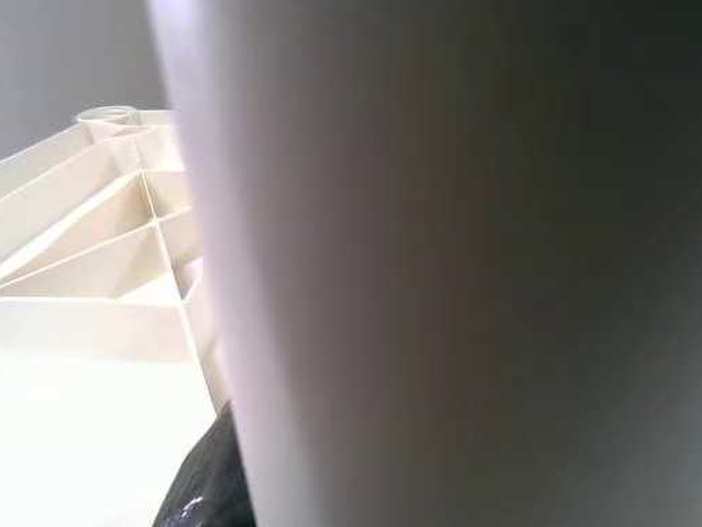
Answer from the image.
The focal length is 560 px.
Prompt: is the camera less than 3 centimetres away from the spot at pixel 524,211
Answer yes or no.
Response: No

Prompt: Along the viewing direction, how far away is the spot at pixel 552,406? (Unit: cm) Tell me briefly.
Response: 5.1 centimetres.

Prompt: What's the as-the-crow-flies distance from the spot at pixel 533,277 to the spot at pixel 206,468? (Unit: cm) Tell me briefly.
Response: It's about 4.4 centimetres.

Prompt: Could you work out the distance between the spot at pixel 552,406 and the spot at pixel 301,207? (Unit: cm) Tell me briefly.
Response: About 2.9 centimetres.

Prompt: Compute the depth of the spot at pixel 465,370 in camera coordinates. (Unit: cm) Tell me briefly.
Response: About 5.0 centimetres.

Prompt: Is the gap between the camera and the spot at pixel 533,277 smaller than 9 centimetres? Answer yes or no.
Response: Yes

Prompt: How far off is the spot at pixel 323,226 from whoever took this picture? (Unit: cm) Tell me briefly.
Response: The depth is 4.9 centimetres.

